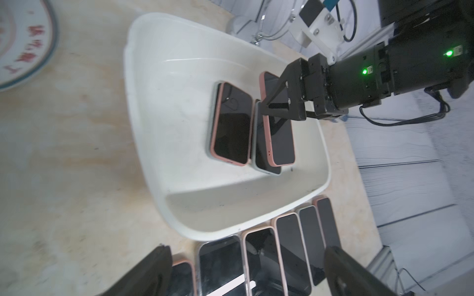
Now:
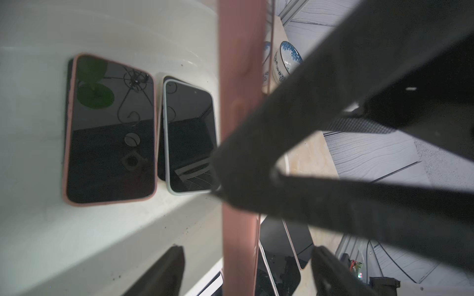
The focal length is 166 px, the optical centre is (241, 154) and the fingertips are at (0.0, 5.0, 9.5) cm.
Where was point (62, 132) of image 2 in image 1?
[211, 118]
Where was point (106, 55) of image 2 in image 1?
[234, 84]
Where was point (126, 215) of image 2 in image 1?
[229, 173]
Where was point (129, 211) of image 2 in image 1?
[230, 171]
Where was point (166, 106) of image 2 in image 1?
[257, 115]
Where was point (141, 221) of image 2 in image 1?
[235, 179]
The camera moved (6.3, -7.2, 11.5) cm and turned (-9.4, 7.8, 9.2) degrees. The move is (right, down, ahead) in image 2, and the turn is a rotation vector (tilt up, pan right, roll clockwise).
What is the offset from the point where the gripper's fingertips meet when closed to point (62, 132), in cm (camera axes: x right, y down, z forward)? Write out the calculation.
Same point in image 1: (211, 118)
Lens distortion: small
With the camera's turn undone = (211, 118) rotated by (9.4, -7.8, -9.2) degrees = (177, 94)
Parallax in x = 177 - 62 = 115 px
Pixels from centre = 177 - 241 = -64 px
Depth = (focal length × move right - pixels from centre × move ahead) / parallax = (166 × 6.3 - (-64) × 11.5) / 115 = (1045.8 - (-736)) / 115 = 1781.8 / 115 = 15.5 cm
Right of the camera = (x - centre x) × depth / focal length = (62 - 241) × 15.5 / 166 = -16.7 cm
Down from the camera = (y - centre y) × depth / focal length = (132 - 154) × 15.5 / 166 = -2.1 cm
Offset = (right, down, depth) - fingertips = (-16.7, -2.1, 15.5) - (0.0, 5.0, 9.5) = (-16.7, -7.1, 6.0) cm
Would closing now pinch that exact spot? no
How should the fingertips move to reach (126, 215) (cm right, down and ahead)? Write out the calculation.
Same point in image 1: (229, 173)
Lens distortion: small
With the camera's turn undone = (229, 173) rotated by (9.4, -7.8, -9.2) degrees = (207, 149)
Parallax in x = 207 - 126 = 81 px
Pixels from centre = 207 - 241 = -34 px
Depth = (focal length × move right - pixels from centre × move ahead) / parallax = (166 × 6.3 - (-34) × 11.5) / 81 = (1045.8 - (-391)) / 81 = 1436.8 / 81 = 17.7 cm
Right of the camera ≈ -12.3 cm
Down from the camera ≈ 6.1 cm
Offset = (right, down, depth) - fingertips = (-12.3, 6.1, 17.7) - (0.0, 5.0, 9.5) = (-12.3, 1.1, 8.2) cm
Would closing now pinch that exact spot? no
